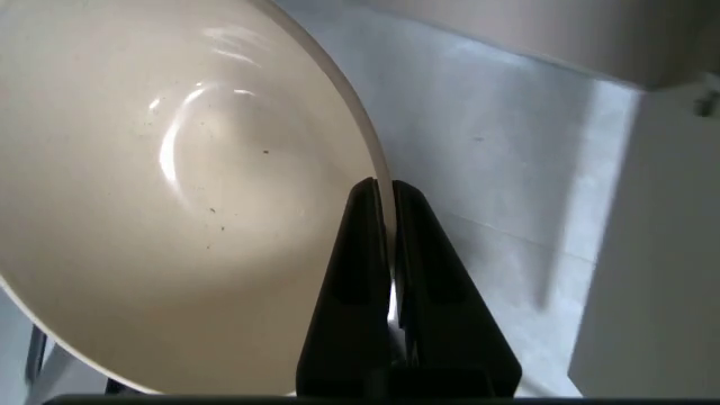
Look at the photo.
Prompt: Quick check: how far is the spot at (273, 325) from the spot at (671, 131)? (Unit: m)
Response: 0.474 meters

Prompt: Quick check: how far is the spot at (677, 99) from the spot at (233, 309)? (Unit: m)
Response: 0.494 meters

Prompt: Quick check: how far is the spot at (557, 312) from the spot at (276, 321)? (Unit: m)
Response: 0.626 meters

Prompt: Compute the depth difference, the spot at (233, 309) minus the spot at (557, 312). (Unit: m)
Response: -0.472 meters

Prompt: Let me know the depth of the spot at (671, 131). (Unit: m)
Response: 0.403 meters

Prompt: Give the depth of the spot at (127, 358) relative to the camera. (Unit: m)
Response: 0.138 meters

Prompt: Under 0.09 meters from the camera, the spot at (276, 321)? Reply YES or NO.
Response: NO

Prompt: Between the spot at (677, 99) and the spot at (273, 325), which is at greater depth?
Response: the spot at (677, 99)

